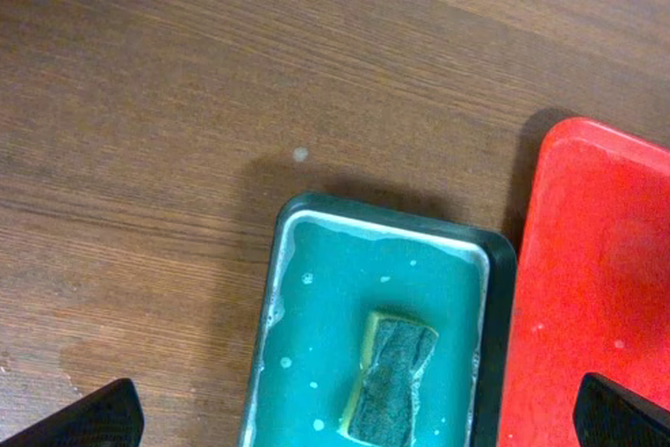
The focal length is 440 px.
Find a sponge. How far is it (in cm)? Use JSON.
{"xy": [390, 381], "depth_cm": 33.0}
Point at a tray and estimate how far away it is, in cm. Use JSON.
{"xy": [321, 313], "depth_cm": 33.8}
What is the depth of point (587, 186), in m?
0.418
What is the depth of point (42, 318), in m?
0.300
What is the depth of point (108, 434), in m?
0.084
